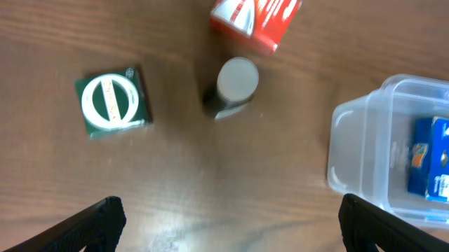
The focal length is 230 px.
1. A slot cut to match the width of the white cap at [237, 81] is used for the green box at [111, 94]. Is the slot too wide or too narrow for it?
too narrow
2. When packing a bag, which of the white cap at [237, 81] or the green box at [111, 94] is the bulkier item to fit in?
the green box
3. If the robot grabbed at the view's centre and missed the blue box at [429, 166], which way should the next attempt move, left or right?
right
